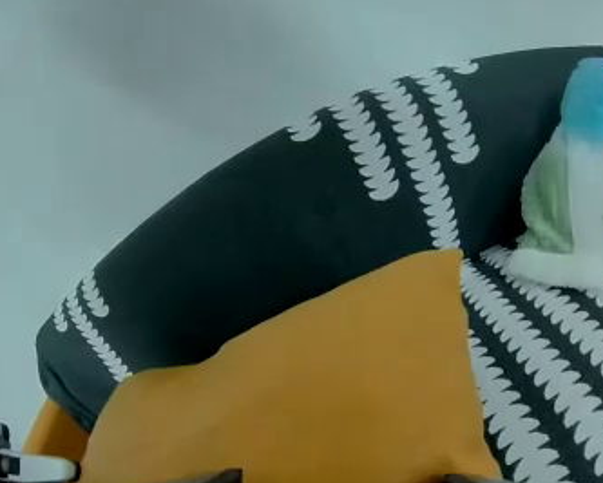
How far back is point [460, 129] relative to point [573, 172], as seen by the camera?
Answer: 98 mm
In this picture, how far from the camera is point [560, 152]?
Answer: 299 mm
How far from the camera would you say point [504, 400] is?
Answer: 193 mm
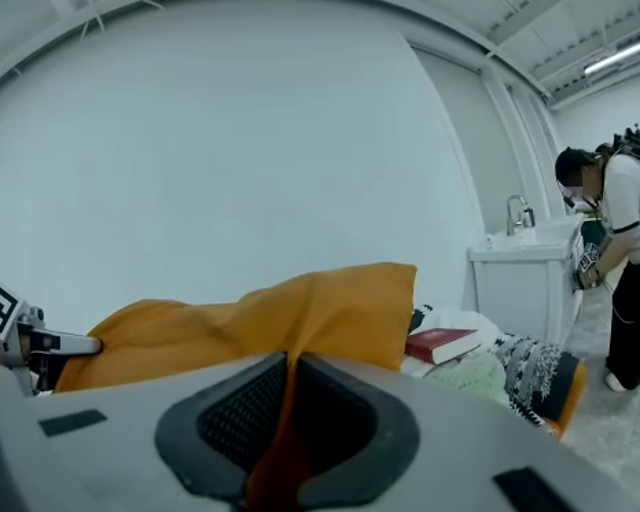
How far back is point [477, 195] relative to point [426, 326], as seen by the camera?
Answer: 305 mm
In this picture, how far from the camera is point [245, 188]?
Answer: 703 mm
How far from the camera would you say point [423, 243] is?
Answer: 948 mm
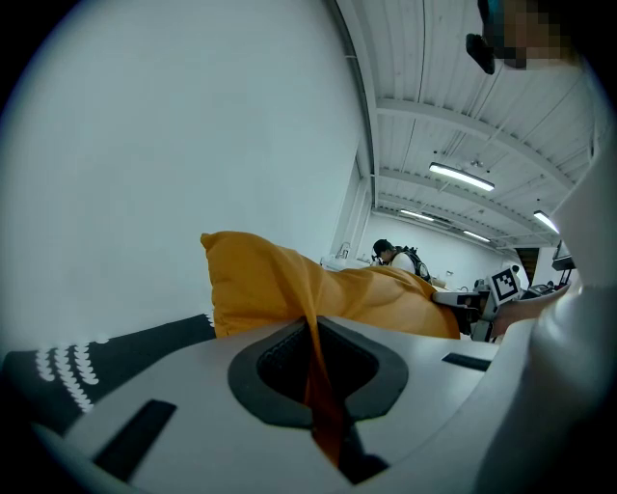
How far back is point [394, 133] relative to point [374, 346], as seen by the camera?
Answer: 1660 mm
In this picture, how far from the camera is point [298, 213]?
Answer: 893 mm
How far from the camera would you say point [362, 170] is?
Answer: 2695 mm
